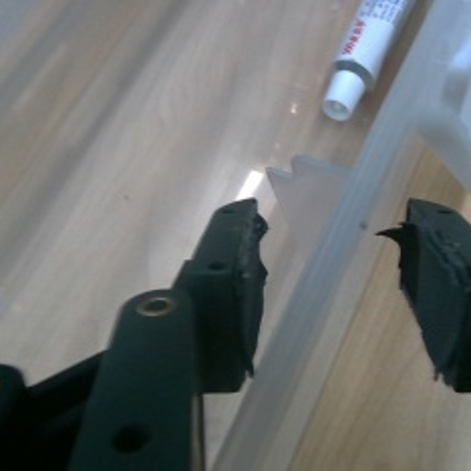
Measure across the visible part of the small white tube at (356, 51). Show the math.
Actual span ≈ 1.9 cm
Opposite edges: (340, 44), (380, 63)
Span in pixels = √((380 - 340)² + (63 - 44)²) = 44 px
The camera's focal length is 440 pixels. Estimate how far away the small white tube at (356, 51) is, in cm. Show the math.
Distance from the camera = focal length · actual span / span in pixels = 440 · 1.9 / 44 = 19.0 cm
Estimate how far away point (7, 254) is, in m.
0.20
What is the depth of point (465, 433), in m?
0.15
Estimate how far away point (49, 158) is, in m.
0.22
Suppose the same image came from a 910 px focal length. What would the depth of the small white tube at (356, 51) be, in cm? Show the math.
Distance from the camera = focal length · actual span / span in pixels = 910 · 1.9 / 44 = 39.3 cm
